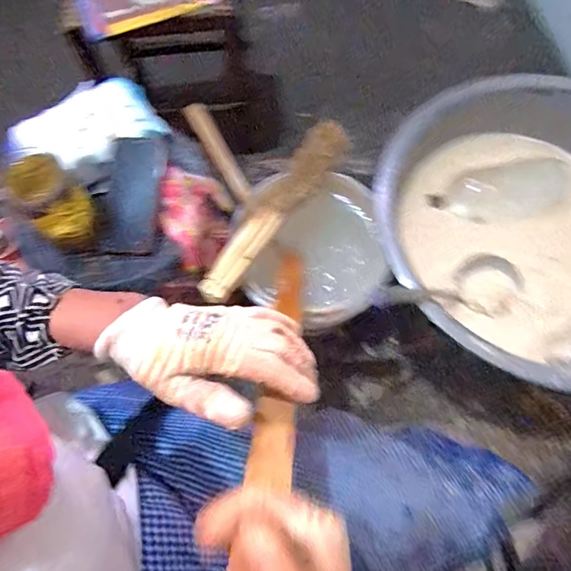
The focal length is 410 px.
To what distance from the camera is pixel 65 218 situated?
526 mm

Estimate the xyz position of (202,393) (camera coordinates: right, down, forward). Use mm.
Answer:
(-59, 77, 294)

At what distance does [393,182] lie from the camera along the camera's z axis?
2.286 feet

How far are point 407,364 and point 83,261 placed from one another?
69.7 cm

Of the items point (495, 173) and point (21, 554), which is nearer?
point (21, 554)

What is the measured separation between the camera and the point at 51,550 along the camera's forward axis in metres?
0.21

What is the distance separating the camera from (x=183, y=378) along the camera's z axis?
0.30 m

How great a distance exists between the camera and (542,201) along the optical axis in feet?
2.48

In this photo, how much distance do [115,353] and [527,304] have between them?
0.67 meters

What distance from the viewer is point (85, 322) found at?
1.076 ft

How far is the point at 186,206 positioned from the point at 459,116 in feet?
1.80

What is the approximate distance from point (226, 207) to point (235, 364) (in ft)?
1.08

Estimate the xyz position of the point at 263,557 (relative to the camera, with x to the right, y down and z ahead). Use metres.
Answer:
(-0.012, 0.141, 0.219)

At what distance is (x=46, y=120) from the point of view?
0.56 meters

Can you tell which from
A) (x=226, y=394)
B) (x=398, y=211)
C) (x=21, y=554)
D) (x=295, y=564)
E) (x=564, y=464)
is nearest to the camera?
(x=21, y=554)

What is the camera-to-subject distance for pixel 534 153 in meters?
0.77

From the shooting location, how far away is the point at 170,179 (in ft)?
1.87

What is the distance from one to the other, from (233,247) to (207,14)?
0.52m

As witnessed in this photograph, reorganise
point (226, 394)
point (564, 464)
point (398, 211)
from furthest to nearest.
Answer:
point (564, 464) > point (398, 211) > point (226, 394)

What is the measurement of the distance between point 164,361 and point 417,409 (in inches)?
30.55

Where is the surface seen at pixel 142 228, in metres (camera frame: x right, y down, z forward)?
(-0.198, -0.079, 0.562)

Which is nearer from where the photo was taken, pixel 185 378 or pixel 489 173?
pixel 185 378

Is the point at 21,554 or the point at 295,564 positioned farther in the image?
the point at 295,564
